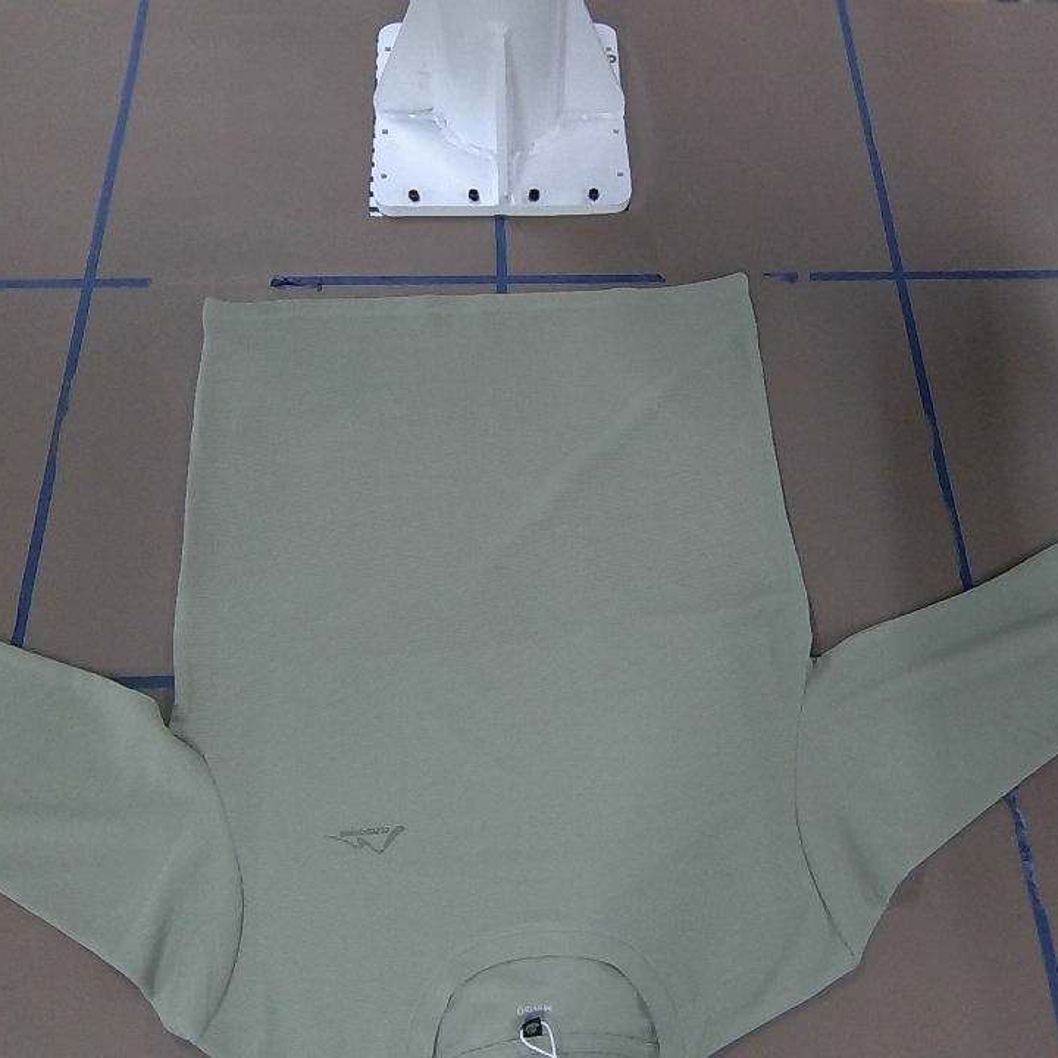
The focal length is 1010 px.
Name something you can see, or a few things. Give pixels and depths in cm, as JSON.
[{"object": "olive green long-sleeve shirt", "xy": [487, 717], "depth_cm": 81.3}, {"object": "white paper clothing tag", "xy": [537, 1035], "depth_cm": 71.8}]
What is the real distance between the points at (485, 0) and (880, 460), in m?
0.539
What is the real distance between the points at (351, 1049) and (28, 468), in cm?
55.7
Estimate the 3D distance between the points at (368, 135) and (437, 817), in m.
0.708
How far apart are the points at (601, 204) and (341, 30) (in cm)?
38.2
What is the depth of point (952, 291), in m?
1.020
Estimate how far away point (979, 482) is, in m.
0.930
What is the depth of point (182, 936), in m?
0.735
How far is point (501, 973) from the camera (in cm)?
73.5
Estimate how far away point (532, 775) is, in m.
0.790
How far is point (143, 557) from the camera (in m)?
0.859
